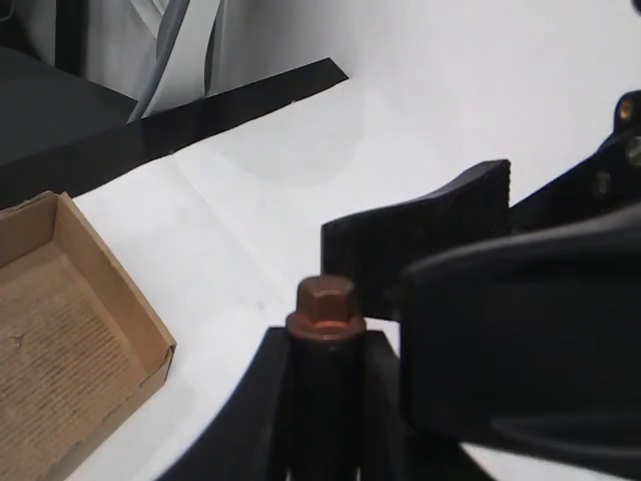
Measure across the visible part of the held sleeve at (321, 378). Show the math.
Actual size: about 1.4 cm
Edges: (292, 378), (363, 378)
Size in pixels = 363 - 292 = 71 px
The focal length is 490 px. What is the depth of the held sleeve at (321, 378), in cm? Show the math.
Distance = focal length * actual size / size in pixels = 490 * 1.4 / 71 = 9.7 cm
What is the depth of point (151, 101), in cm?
52.7
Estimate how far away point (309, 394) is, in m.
0.100
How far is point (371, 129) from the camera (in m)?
0.675
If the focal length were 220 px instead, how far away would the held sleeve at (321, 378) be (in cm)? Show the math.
Distance = focal length * actual size / size in pixels = 220 * 1.4 / 71 = 4.3 cm
